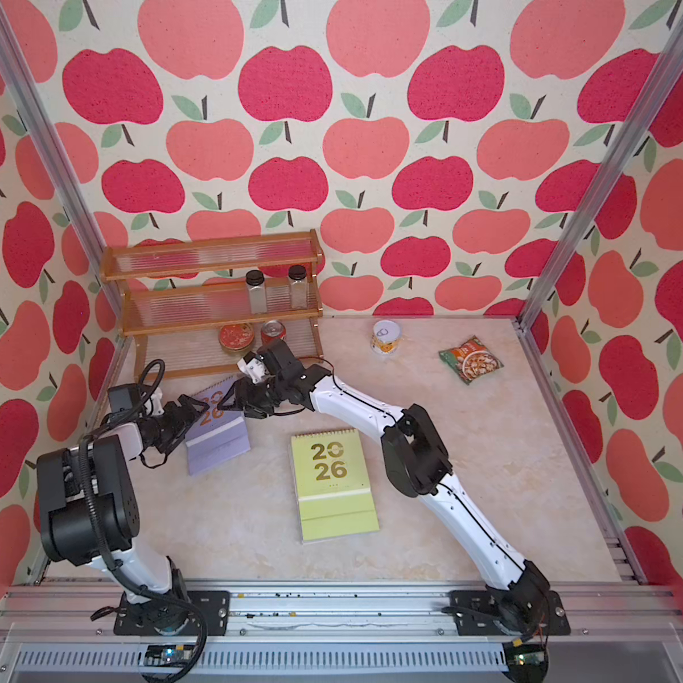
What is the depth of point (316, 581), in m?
0.794
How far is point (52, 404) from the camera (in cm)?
89.5
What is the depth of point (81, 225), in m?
0.995
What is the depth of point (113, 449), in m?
0.506
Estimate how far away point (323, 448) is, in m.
0.892
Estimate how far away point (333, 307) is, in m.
1.255
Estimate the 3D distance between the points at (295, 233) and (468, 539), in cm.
76.6
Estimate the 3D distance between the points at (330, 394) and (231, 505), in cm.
34.7
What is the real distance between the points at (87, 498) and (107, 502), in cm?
2.9
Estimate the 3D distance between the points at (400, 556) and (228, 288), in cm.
79.2
